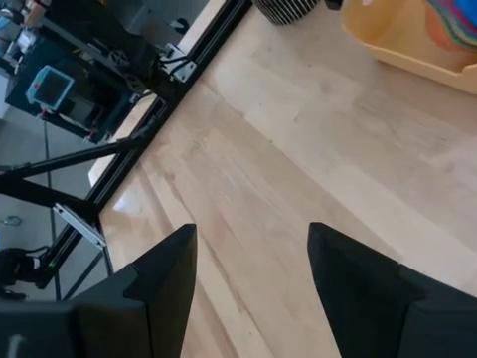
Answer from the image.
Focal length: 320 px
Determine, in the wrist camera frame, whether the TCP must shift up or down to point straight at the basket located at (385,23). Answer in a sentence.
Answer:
Shift up, then it points at the basket located at (385,23).
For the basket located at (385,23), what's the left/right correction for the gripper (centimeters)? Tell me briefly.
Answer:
Looks like 21.1 centimetres to the right.
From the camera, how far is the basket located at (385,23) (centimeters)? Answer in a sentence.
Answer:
The camera is 42.6 centimetres from the basket located at (385,23).
